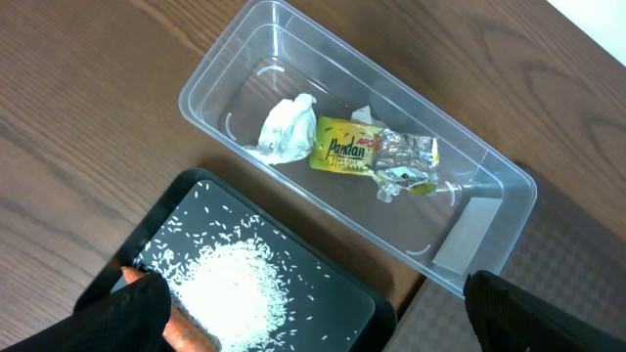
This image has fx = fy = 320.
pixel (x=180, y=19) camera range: 35.7 centimeters
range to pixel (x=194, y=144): 35.0 centimeters
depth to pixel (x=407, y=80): 39.4 centimeters
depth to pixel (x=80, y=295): 30.2 centimeters
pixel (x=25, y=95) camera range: 32.8 centimeters
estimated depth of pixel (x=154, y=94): 34.7 centimeters
